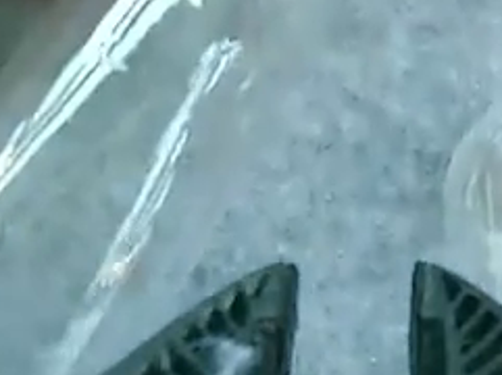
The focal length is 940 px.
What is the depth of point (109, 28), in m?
0.182
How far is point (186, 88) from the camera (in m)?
0.179
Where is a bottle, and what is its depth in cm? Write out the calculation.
Location: (86, 176)
Edge pixels: (19, 47), (228, 198)
Span in pixels = √((228 − 19)² + (198 − 47)²) = 258 px
Physical span ≈ 4.9 cm
Distance from the camera = focal length × physical span ÷ span in pixels = 940 × 4.9 ÷ 258 = 17.9 cm
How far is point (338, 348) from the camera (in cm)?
16.4
